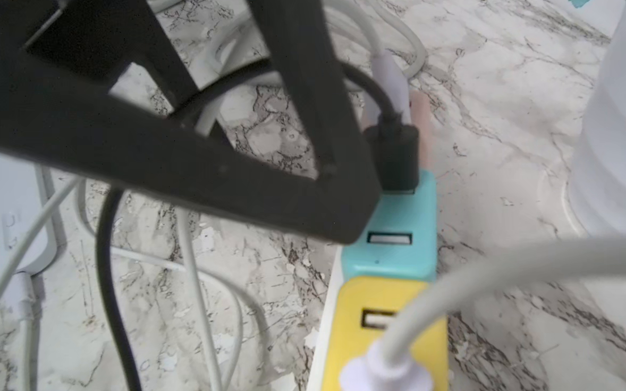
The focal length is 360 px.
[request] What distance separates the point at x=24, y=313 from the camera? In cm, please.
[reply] ~17.5 cm
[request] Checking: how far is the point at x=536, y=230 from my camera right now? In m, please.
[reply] ~0.183 m
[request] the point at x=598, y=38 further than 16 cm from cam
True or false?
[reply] True
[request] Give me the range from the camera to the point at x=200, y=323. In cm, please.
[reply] ~16.1 cm
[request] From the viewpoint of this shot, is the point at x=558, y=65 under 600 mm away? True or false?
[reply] True
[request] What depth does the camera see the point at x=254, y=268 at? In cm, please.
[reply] ~18.6 cm
